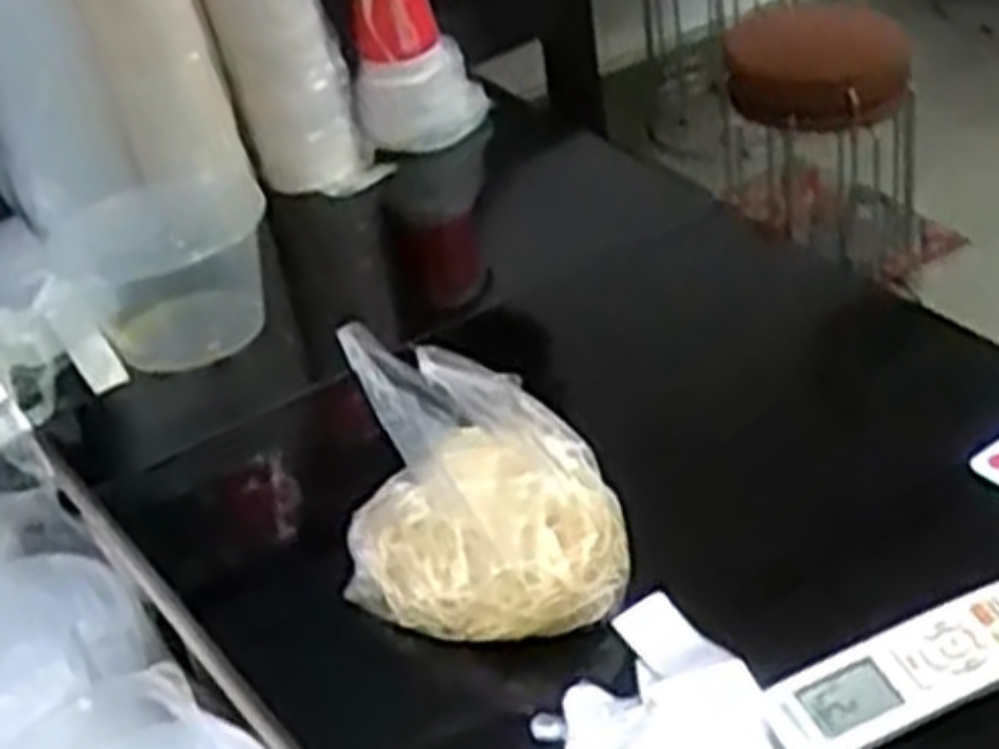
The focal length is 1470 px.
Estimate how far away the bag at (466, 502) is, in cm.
76.5
